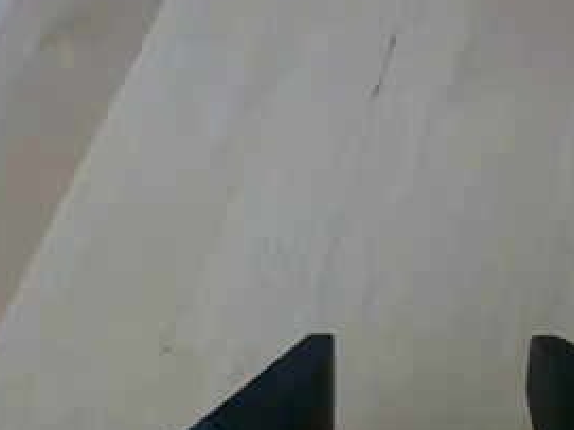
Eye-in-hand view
The spot at <458, 79> is how far from the camera in millimeters? Answer in JSON.
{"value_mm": 196}
the depth at the spot at <526, 115> in millimeters? Answer in JSON.
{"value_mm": 188}
Could you estimate how far the spot at <231, 329> is from the camera in millimeters? Answer in JSON.
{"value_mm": 180}
Along the viewing direction, how far away is the spot at <164, 363> in millimeters? Answer in JSON.
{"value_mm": 180}
